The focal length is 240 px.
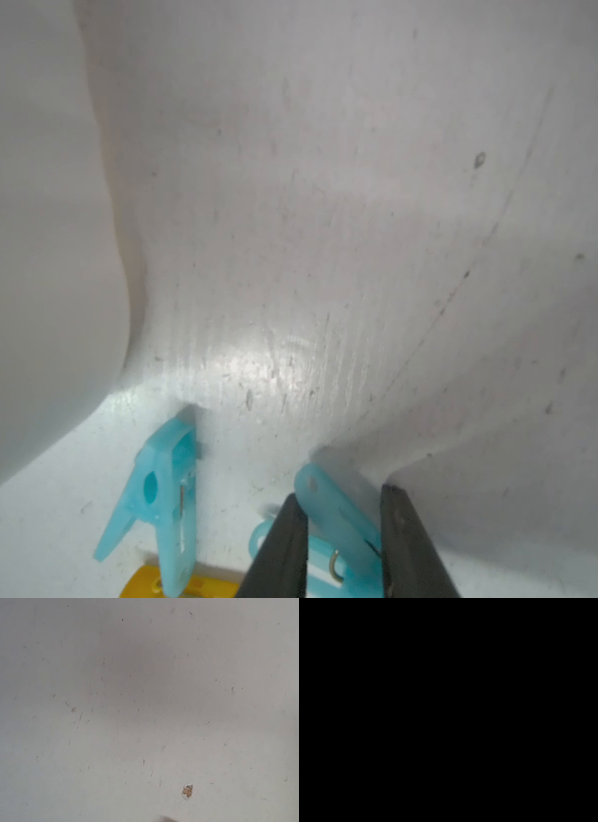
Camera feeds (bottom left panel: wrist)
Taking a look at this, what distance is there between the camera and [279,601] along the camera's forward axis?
246mm

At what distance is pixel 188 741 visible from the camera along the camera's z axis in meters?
0.22

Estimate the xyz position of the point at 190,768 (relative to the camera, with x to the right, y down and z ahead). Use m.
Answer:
(0.037, 0.048, 0.214)

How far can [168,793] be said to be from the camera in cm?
20.9

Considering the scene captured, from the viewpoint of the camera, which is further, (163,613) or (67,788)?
(163,613)

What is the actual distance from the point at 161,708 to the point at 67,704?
7.9cm

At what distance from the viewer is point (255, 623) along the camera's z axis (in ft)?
0.78

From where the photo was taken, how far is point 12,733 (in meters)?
0.20

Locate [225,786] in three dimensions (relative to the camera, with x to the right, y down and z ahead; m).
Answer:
(0.069, 0.065, 0.216)

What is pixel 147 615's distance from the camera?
0.729ft

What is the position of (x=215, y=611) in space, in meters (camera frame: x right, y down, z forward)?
(0.066, -0.091, 0.233)

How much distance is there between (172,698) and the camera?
21.8cm

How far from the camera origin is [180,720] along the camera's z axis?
0.22m

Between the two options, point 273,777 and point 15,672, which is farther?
point 273,777

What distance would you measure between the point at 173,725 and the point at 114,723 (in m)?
0.05

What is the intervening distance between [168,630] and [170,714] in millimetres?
74

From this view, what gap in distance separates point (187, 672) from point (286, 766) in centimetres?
12.7

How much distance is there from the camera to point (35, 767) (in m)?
0.20

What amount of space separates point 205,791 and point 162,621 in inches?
5.91

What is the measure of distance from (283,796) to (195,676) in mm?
134

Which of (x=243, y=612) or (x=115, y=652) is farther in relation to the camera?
(x=243, y=612)
